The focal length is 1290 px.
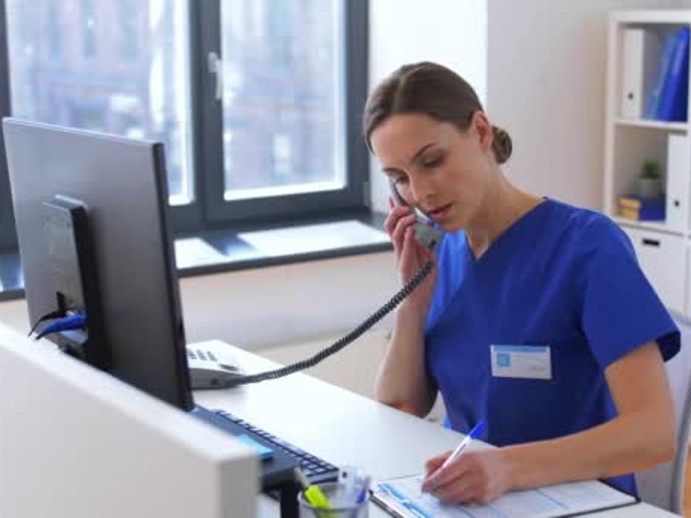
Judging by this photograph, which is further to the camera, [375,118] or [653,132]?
[653,132]

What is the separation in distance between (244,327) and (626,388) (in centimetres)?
203

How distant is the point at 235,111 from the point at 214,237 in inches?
16.6

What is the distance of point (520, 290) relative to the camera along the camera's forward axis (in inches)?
82.9

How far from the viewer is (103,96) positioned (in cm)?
385

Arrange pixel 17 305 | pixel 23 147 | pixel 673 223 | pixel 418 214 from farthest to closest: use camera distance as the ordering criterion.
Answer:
pixel 673 223 → pixel 17 305 → pixel 418 214 → pixel 23 147

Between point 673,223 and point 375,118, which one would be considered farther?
point 673,223

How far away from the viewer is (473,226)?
2191 millimetres

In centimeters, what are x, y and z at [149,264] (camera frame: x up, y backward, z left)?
(-1, -156, 24)

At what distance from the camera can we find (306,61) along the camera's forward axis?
4.27 m

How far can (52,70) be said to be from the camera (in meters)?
3.76

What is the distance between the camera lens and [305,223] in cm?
428

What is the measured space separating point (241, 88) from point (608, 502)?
263 cm

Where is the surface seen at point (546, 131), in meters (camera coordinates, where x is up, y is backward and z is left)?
(0.43, -4.26, -0.67)

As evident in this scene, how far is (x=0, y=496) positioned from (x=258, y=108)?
296cm

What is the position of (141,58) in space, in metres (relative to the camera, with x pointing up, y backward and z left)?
(0.61, -3.93, 0.62)

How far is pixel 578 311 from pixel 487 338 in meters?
0.17

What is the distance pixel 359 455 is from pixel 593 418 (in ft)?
1.29

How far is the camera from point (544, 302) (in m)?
2.06

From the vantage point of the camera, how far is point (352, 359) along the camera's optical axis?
3906mm

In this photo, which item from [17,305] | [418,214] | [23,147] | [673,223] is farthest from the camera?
[673,223]

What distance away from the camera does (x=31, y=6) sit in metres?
3.70

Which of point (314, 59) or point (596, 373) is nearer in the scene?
point (596, 373)
